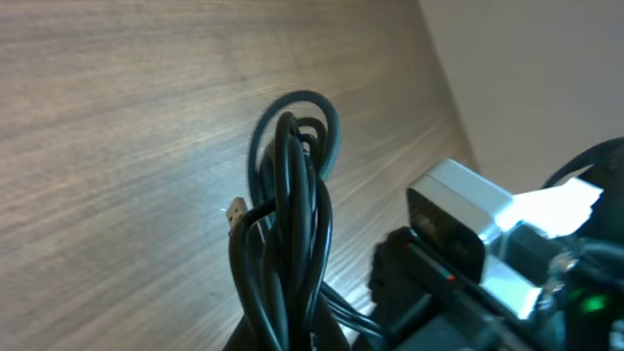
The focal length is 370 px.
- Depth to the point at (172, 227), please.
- 11.6 inches
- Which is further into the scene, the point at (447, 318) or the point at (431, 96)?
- The point at (431, 96)
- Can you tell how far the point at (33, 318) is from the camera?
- 8.5 inches
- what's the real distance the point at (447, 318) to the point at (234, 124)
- 10.4 inches
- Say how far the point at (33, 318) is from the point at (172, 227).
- 4.2 inches
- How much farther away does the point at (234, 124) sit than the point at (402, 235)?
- 6.0 inches
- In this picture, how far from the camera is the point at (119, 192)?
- 10.6 inches
